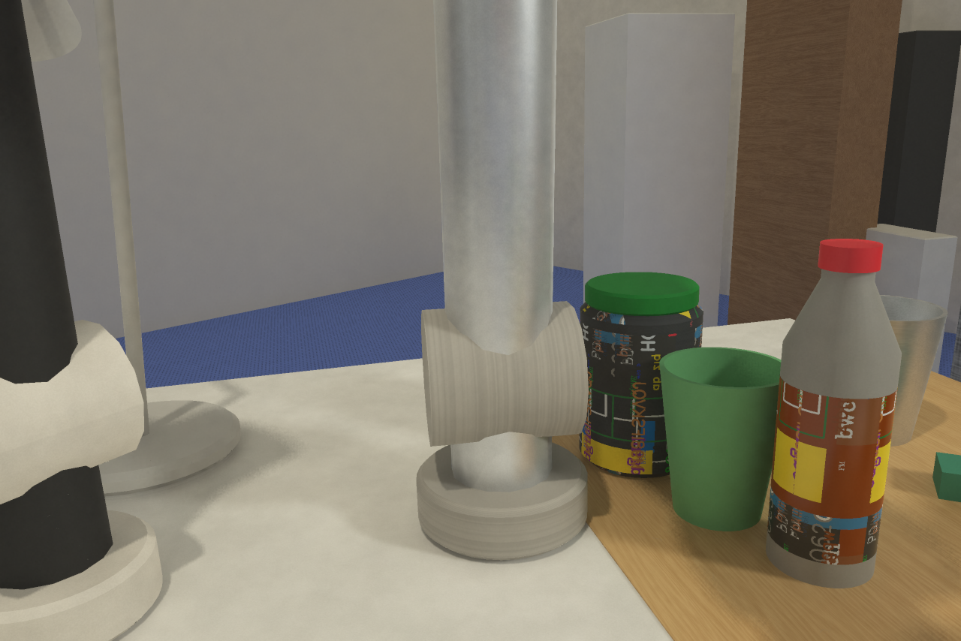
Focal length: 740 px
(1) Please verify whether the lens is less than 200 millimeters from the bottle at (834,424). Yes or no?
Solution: No.
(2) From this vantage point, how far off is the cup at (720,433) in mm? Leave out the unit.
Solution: 447
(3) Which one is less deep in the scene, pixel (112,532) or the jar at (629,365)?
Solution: pixel (112,532)
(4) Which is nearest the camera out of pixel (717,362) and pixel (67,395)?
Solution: pixel (67,395)
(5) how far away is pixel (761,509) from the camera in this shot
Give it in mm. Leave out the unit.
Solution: 479
